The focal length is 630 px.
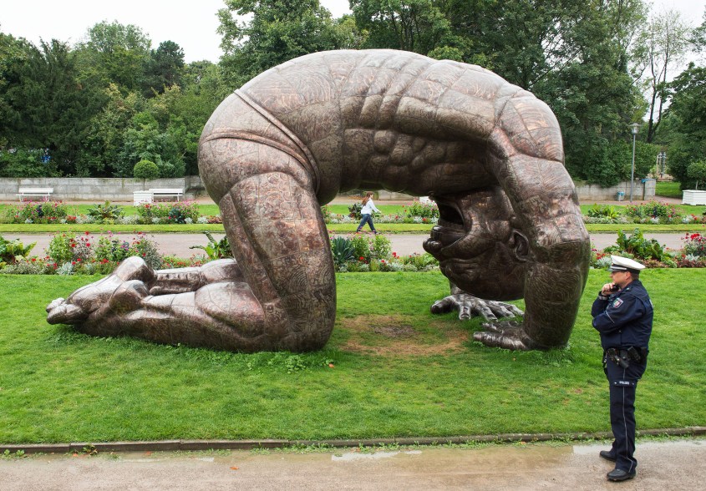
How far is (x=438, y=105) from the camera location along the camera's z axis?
20.5 ft

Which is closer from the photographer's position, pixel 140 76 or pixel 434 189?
pixel 434 189

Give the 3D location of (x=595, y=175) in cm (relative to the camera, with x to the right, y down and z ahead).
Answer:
(1413, -407, 3666)

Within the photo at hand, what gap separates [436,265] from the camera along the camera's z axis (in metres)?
13.5

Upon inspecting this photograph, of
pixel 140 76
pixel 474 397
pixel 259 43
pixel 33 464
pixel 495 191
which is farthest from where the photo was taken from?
pixel 140 76

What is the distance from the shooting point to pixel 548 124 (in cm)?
627

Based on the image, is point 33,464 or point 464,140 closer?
point 33,464

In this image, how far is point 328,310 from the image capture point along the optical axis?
21.0ft

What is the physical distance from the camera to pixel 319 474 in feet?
15.1

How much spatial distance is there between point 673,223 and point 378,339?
707 inches

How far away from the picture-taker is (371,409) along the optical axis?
5.58 metres

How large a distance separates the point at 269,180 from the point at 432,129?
5.60 ft

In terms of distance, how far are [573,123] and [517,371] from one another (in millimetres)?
31022

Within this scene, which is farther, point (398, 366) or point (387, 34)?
point (387, 34)

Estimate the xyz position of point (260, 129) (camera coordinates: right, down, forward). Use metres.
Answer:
(-0.93, -1.16, 6.29)

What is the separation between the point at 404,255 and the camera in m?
14.6

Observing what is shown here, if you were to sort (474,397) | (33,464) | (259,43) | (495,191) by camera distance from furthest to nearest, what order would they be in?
(259,43), (495,191), (474,397), (33,464)

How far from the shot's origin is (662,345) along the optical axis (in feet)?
25.4

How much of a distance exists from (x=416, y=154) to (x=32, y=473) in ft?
14.5

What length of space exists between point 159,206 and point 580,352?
16586 millimetres

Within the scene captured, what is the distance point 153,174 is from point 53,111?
6.21 metres

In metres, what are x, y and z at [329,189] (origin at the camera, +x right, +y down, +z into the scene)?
(-0.25, -0.60, 6.79)

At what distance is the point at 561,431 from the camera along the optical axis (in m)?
5.29
